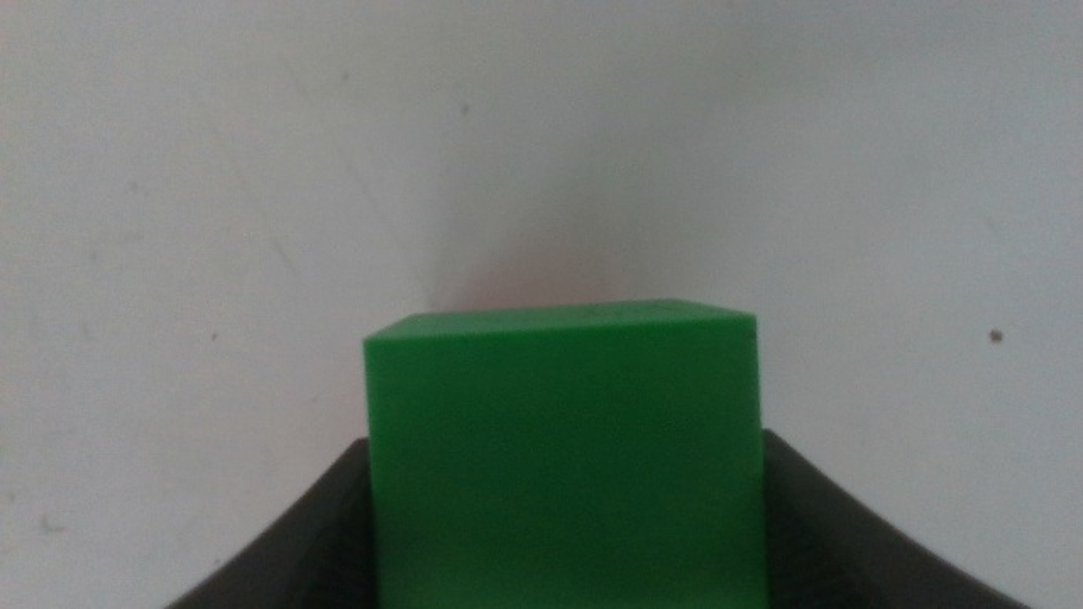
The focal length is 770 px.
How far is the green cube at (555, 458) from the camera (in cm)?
10.7
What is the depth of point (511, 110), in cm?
19.6
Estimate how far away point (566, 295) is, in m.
0.198
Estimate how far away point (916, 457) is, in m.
0.203
